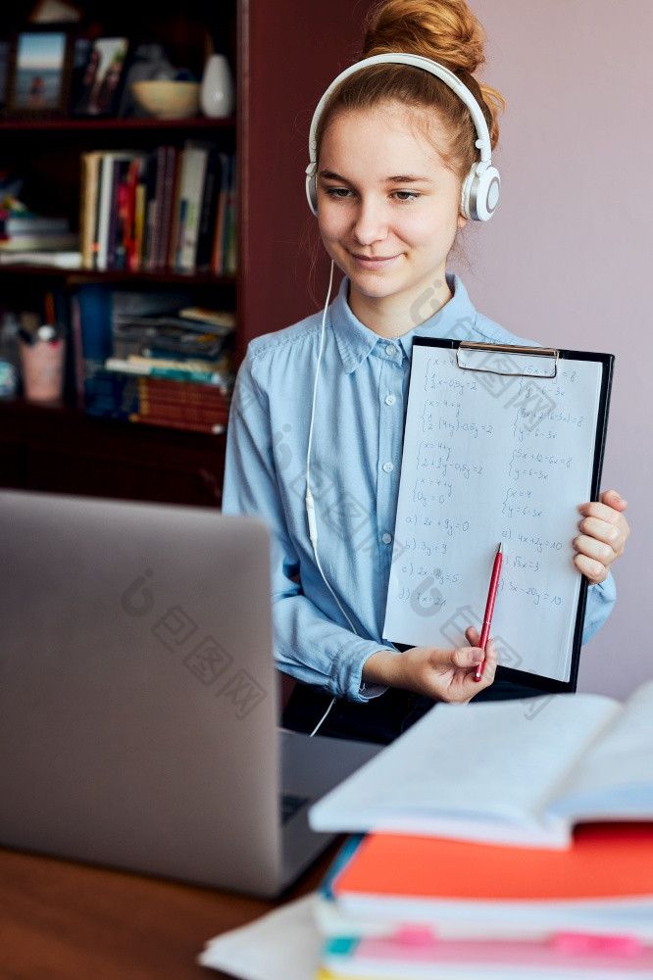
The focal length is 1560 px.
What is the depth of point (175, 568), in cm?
105.5
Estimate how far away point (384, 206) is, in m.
1.543
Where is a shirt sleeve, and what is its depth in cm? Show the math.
Pixel: (290, 608)
Edge pixels: (240, 369), (337, 696)
Span in pixels = √((337 - 240)² + (696 - 369)²) = 341 px
True span ≈ 35.7 cm
Depth = focal length · true span / span in pixels = 1560 · 35.7 / 341 = 163.3 cm
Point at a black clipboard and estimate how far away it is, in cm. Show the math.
Pixel: (551, 422)
Edge pixels: (498, 678), (513, 346)
Span in pixels = √((513 - 498)² + (678 - 346)²) = 332 px
True span ≈ 31.1 cm
Depth = focal length · true span / span in pixels = 1560 · 31.1 / 332 = 146.1 cm
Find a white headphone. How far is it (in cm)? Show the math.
Pixel: (478, 171)
Edge pixels: (327, 89), (498, 173)
Span in pixels = √((498 - 327)² + (173 - 89)²) = 191 px
True span ≈ 19.1 cm
Depth = focal length · true span / span in pixels = 1560 · 19.1 / 191 = 156.0 cm
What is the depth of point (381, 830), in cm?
100.8
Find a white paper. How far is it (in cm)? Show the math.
Pixel: (489, 503)
Edge pixels: (501, 661), (504, 356)
Span in pixels = √((504 - 501)² + (661 - 356)²) = 305 px
True span ≈ 29.0 cm
Depth = focal length · true span / span in pixels = 1560 · 29.0 / 305 = 148.3 cm
